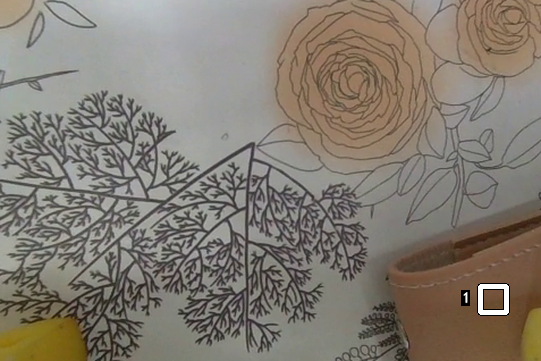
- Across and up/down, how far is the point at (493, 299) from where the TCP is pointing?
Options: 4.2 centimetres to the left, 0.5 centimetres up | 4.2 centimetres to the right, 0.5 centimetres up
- 4.2 centimetres to the right, 0.5 centimetres up
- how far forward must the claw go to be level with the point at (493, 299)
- 0.6 centimetres
